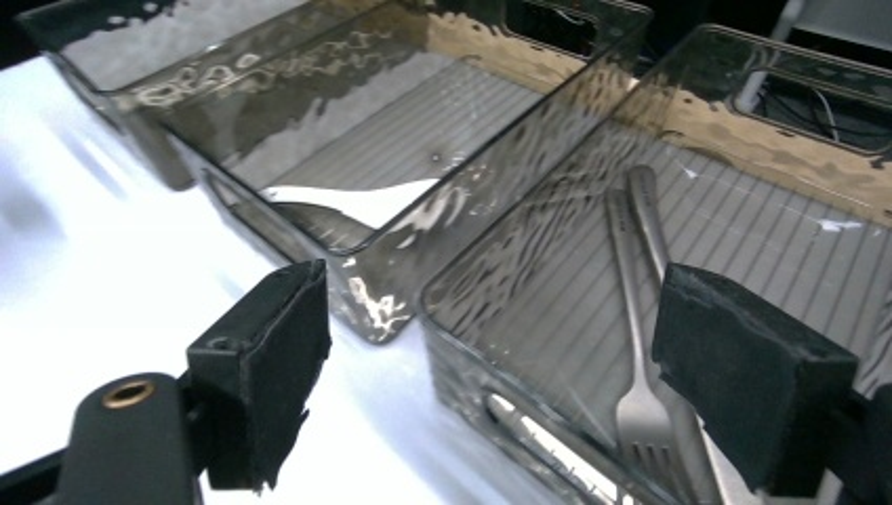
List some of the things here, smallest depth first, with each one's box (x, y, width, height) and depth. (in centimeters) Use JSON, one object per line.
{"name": "silver metal fork", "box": [606, 189, 88, 314], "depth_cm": 19.7}
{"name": "white plastic spoon", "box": [259, 179, 181, 50], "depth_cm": 27.4}
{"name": "clear plastic bin", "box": [419, 27, 473, 476], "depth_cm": 28.8}
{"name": "clear plastic bin", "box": [164, 0, 486, 343], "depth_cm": 33.0}

